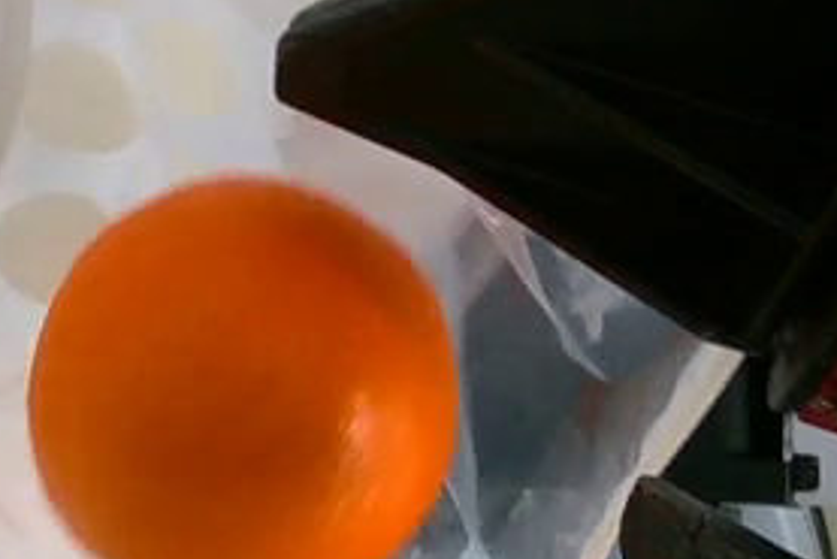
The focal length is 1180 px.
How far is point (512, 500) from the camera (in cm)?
48.1
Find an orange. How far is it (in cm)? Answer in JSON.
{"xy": [240, 385], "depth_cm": 16.3}
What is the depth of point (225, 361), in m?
0.16
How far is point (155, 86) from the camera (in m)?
0.38
